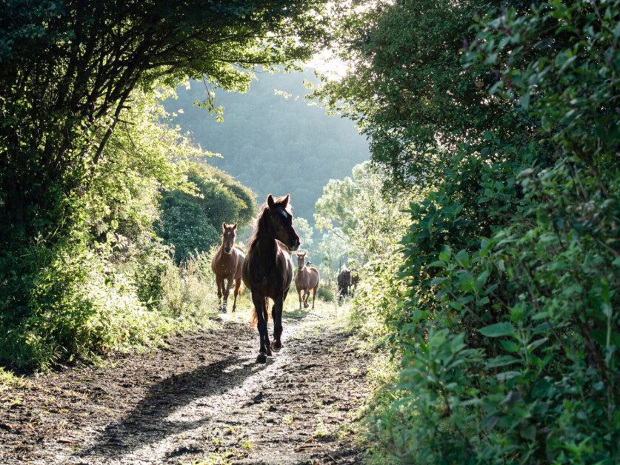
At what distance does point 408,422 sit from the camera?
3721 millimetres

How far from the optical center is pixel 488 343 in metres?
3.51

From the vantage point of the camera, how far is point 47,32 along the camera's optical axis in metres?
8.16

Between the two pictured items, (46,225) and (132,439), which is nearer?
(132,439)

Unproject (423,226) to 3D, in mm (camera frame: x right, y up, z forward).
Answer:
(907, 46, 4443)

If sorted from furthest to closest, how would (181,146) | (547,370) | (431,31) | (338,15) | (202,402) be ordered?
(181,146), (338,15), (431,31), (202,402), (547,370)

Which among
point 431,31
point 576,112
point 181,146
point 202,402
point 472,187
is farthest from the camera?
point 181,146

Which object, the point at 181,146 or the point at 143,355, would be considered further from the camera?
the point at 181,146

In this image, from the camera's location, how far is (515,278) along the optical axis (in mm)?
2943

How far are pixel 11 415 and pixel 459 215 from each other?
4.70m

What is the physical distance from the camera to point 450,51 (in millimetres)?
8337

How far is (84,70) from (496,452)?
1036cm

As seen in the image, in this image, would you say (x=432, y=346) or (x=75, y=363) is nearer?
(x=432, y=346)

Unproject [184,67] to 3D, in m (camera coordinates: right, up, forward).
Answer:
(-2.86, 3.78, 12.37)

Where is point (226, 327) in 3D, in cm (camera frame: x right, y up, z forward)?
(-207, -234, 1351)

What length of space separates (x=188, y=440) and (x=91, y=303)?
3769mm

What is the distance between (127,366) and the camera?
8.13 meters

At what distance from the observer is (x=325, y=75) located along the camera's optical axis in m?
12.0

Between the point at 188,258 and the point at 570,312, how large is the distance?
82.4 feet

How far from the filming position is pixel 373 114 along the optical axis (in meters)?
9.75

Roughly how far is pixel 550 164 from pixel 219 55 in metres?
8.57

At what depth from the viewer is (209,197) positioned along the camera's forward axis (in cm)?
3512

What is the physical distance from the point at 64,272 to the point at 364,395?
530 cm
